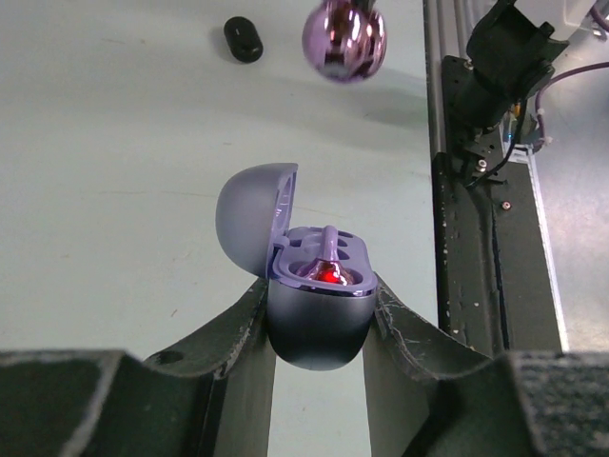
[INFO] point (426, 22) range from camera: 59.6 centimetres.
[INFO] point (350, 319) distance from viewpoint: 9.8 centimetres.
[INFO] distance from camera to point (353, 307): 9.4 centimetres.
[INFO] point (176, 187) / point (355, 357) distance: 37.2 centimetres.
